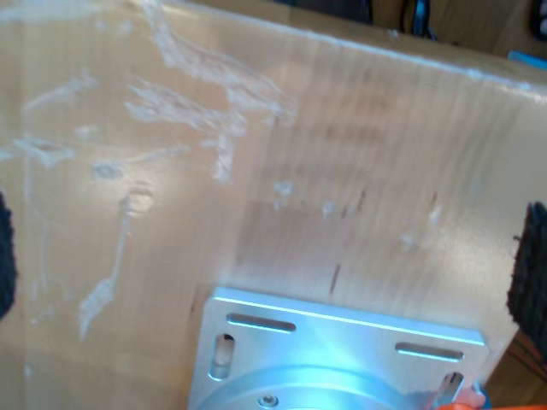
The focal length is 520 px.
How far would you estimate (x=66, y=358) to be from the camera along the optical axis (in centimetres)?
24.5

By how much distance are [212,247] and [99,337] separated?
0.242 ft

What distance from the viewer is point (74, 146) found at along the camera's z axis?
19.5 cm

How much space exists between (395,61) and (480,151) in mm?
48

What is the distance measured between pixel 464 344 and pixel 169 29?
174 mm

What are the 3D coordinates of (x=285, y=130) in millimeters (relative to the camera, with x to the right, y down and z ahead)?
(2, -27, 190)

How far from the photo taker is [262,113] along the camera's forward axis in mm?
187

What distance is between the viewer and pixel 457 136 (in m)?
0.19

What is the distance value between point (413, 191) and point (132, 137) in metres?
0.11

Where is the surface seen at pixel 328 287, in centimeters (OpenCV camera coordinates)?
(2.1, 3.6, 22.2)

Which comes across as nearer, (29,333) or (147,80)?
(147,80)

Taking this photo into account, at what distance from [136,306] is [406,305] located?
0.12m

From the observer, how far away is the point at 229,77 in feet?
0.60

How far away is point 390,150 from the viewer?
7.59 inches

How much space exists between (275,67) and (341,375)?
136 millimetres

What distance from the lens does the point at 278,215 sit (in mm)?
207

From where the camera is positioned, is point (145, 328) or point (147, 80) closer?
point (147, 80)

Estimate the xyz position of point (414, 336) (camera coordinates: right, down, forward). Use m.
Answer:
(0.058, 0.057, 0.224)

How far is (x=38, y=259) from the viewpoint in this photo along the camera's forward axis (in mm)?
219

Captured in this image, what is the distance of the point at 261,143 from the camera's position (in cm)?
19.3
